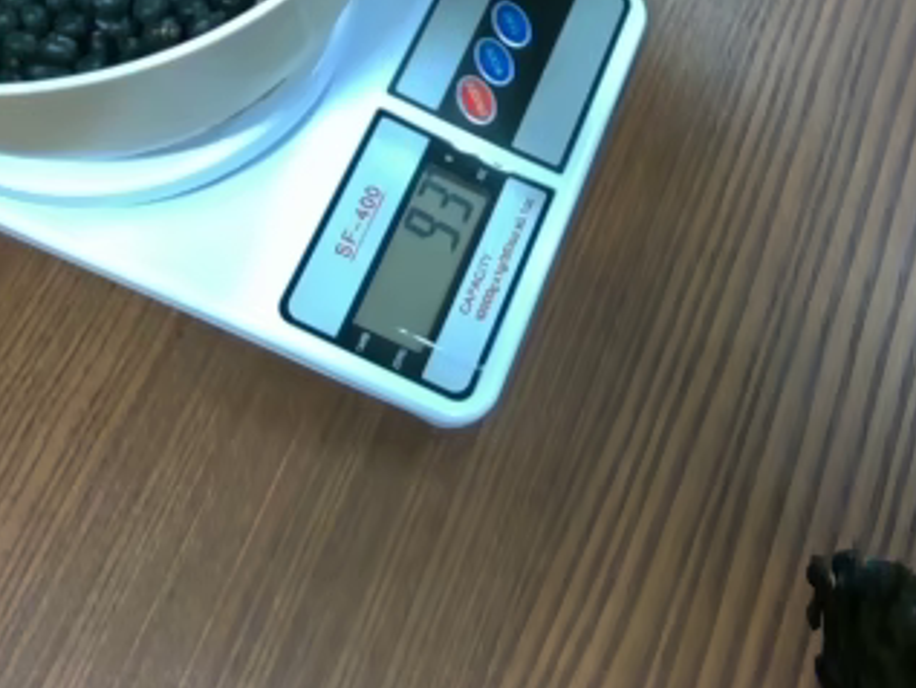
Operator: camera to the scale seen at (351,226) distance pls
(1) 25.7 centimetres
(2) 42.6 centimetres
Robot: (1) 25.7 centimetres
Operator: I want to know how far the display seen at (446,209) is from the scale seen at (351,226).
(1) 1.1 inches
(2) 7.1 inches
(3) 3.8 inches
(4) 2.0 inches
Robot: (1) 1.1 inches
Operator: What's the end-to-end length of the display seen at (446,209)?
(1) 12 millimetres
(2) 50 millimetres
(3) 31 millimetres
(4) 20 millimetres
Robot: (2) 50 millimetres
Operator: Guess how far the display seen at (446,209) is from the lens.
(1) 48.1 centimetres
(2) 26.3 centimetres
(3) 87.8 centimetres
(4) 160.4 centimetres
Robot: (2) 26.3 centimetres
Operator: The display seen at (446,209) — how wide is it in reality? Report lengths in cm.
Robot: 2.0 centimetres
